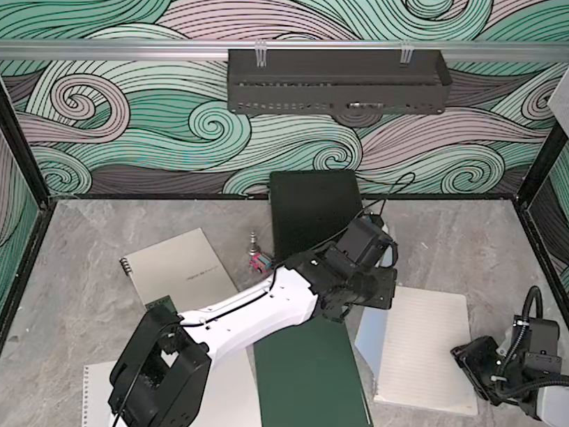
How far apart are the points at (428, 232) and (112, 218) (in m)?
0.741
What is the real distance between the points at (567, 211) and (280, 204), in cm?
63.4
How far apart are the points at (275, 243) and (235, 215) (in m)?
0.172
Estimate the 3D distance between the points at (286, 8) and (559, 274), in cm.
83.5
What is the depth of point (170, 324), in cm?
54.0
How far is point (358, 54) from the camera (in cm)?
96.6
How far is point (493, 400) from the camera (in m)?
0.838
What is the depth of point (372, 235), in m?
0.680
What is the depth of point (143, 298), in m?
1.054
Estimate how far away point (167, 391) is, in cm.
51.8
